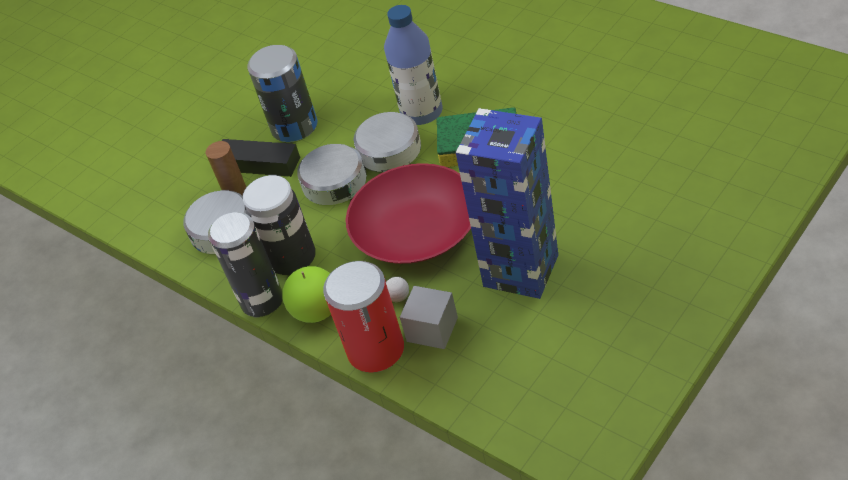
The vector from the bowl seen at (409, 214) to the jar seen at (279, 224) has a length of 0.2 m.
